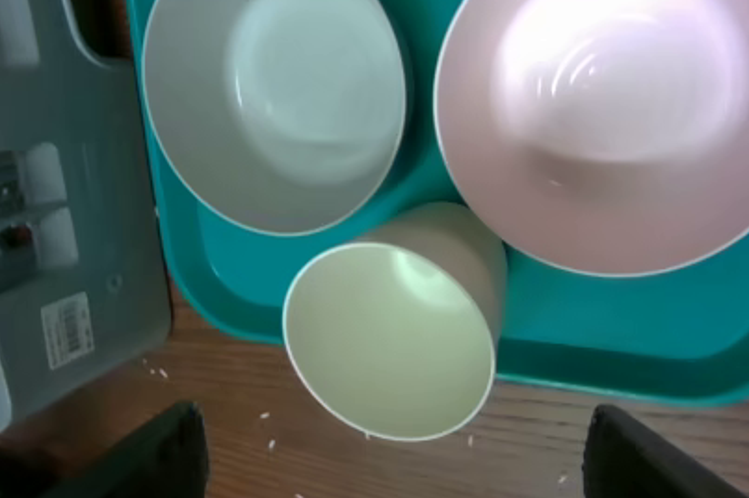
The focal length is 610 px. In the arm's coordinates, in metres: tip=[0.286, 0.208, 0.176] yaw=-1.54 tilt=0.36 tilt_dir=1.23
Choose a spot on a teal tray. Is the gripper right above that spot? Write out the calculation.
Teal tray: pixel (692, 335)
Spot straight below the gripper: (524, 194)
Error right in the image ~ 0.070 m
Error up in the image ~ -0.062 m
Image right, in the arm's axes = (cos(yaw), sin(yaw)) = (cos(-1.54), sin(-1.54)) = (0.031, -1.000)
Image up, in the arm's axes = (-sin(yaw), cos(yaw)) = (1.000, 0.031)
Move = error right * image right + error up * image up = 0.070 * (0.031, -1.000) + (-0.062) * (1.000, 0.031) = (-0.060, -0.072) m
New position = tip + move = (0.286, 0.208) + (-0.060, -0.072) = (0.226, 0.136) m
Distance to move = sqrt((-0.060)**2 + (-0.072)**2) = 0.094 m
Lined up (within 0.02 m)? 0.094 >= 0.02, so no
